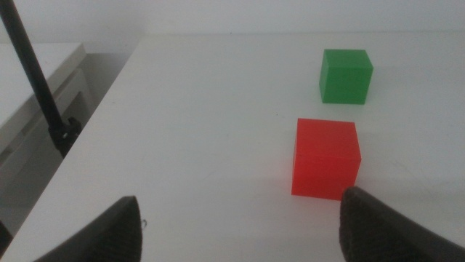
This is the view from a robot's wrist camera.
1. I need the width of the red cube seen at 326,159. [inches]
My estimate is 2.1 inches.
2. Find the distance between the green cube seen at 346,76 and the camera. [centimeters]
I'd say 39.3 centimeters.
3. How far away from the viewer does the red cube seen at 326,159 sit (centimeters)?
Looks like 26.8 centimeters.
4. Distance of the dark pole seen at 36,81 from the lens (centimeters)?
Roughly 39.6 centimeters from the viewpoint.
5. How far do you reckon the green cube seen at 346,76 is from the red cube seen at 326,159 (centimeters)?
I get 16.5 centimeters.
